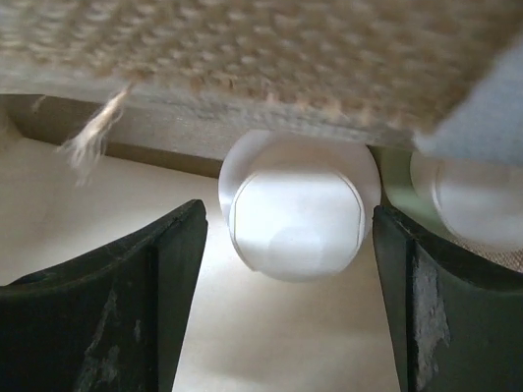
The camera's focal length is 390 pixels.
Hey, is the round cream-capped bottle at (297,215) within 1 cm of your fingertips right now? No.
